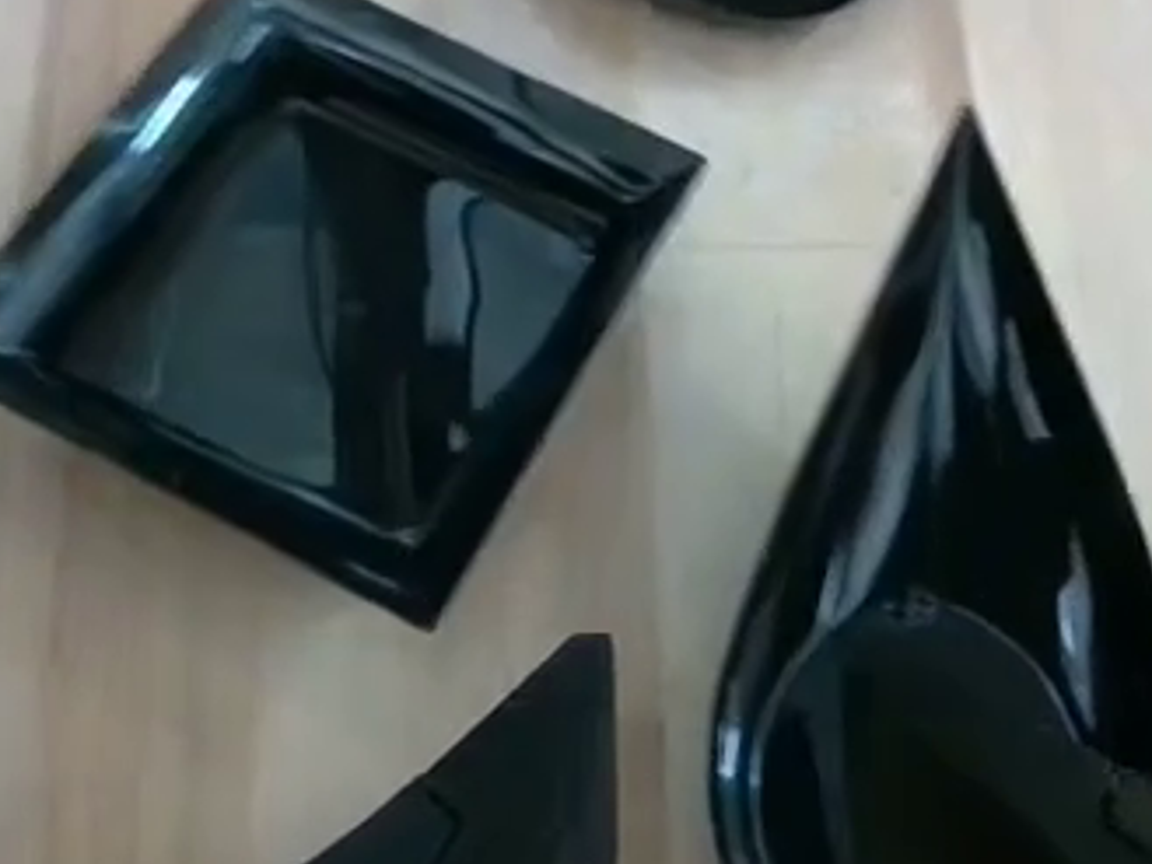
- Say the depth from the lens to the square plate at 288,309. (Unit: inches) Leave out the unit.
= 5.1
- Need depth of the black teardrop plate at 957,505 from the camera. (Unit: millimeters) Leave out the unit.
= 117
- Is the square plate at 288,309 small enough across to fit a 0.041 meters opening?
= No
